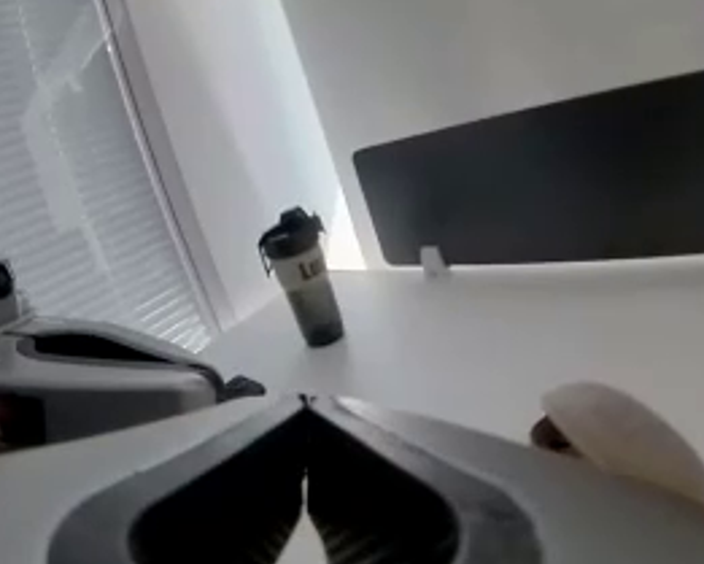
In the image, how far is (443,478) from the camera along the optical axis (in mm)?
74

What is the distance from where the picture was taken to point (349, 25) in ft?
2.508

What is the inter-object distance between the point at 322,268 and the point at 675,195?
495mm

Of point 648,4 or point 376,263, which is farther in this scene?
point 376,263

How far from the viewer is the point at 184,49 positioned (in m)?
0.705

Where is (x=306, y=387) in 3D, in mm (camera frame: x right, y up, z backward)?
(-60, -144, -558)

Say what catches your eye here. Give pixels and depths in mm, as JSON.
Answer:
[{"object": "case", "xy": [632, 438], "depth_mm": 269}]

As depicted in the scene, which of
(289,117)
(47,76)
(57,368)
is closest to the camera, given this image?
(57,368)

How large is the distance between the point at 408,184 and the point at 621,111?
34.5 cm

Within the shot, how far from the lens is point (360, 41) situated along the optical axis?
77.1 centimetres

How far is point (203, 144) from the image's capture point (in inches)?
30.02

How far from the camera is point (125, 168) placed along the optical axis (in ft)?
2.182

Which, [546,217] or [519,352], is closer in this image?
[519,352]

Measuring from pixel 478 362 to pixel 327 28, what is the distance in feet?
2.466

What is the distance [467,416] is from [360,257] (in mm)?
655

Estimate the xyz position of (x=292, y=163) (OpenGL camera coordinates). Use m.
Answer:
(-0.142, 0.284, -0.943)

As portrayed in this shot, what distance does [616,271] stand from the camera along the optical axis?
55.6 cm

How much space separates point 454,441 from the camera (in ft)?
0.295
